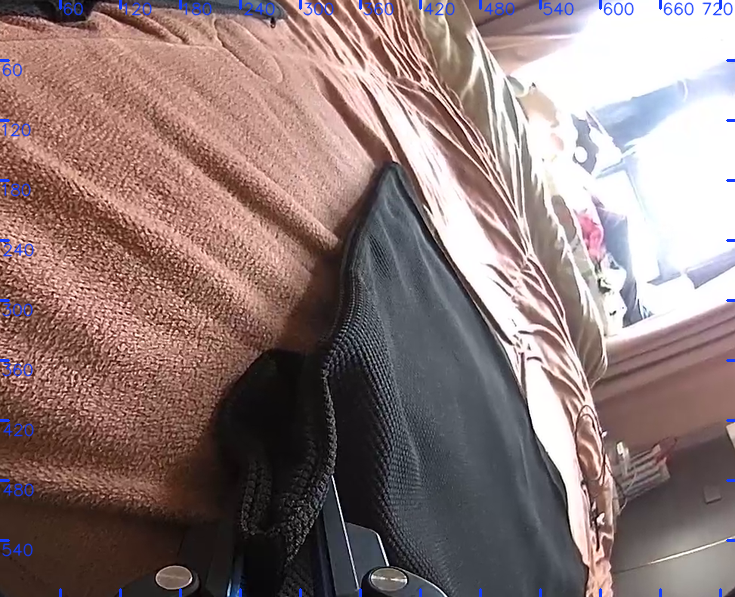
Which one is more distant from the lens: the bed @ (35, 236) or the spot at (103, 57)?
the spot at (103, 57)
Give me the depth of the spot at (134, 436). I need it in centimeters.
9.0 centimetres
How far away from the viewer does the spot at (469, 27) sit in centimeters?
107.8 centimetres
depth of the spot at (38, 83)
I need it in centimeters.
10.1 centimetres
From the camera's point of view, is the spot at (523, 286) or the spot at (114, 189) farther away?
the spot at (523, 286)
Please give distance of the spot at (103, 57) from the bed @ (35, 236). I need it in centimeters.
9.1 centimetres
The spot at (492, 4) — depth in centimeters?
133.1 centimetres
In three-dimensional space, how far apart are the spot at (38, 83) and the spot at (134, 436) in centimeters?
10.7 centimetres
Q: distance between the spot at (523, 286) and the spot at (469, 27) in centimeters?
74.9 centimetres
